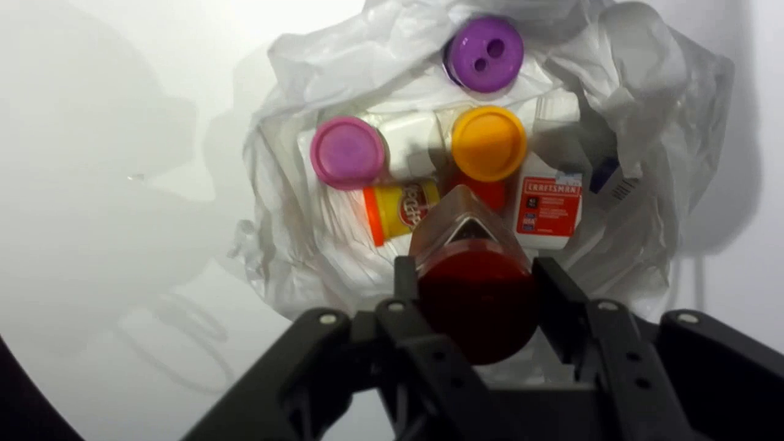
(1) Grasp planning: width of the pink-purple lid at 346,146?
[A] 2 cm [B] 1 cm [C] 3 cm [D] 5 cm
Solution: [D]
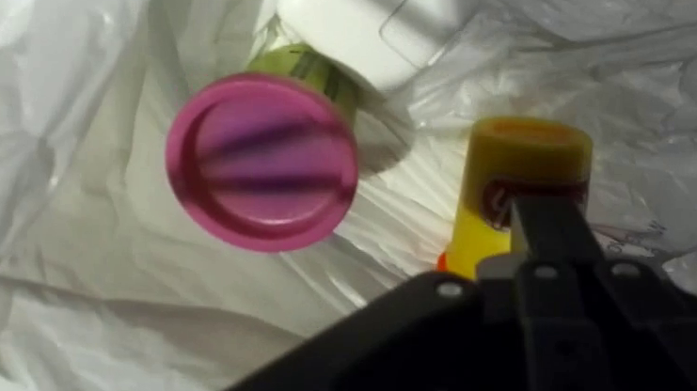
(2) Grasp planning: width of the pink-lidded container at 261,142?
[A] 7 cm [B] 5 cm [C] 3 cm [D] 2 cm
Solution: [B]
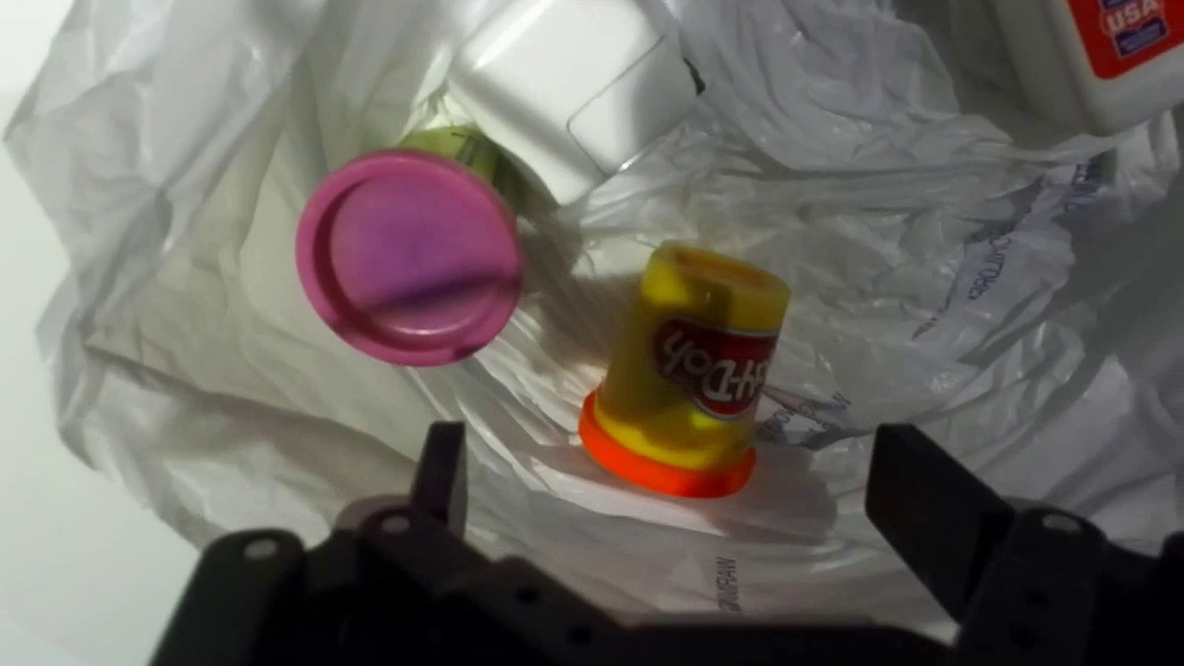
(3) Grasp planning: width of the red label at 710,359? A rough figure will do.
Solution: 3 cm
